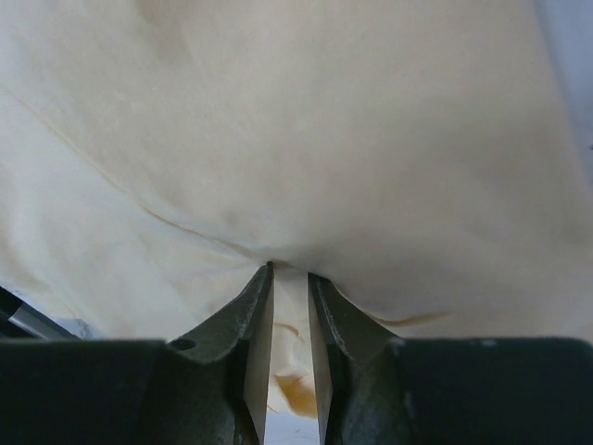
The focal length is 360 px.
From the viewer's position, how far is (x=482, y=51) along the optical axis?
0.303ft

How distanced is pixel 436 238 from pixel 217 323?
80mm

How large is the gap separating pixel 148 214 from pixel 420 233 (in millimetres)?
116

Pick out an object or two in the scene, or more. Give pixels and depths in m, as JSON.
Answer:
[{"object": "cloth", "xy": [279, 121], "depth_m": 0.121}]

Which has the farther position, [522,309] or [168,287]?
[168,287]

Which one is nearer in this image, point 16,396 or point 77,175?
point 16,396

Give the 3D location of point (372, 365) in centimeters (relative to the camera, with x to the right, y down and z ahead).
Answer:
(0.8, 1.6, 3.9)

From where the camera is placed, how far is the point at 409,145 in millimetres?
111

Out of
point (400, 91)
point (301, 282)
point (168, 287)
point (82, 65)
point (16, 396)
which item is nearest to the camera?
point (16, 396)

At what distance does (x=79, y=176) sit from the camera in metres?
0.163

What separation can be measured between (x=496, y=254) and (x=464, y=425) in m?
0.112

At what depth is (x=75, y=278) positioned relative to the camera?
0.210 meters

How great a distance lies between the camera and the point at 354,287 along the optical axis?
0.149m

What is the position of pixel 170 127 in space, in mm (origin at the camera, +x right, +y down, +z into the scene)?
(-46, -36, 134)

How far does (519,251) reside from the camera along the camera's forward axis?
4.88 inches

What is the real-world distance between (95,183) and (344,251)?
114 millimetres

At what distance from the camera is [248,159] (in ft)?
0.434

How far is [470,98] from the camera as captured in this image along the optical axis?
100 millimetres
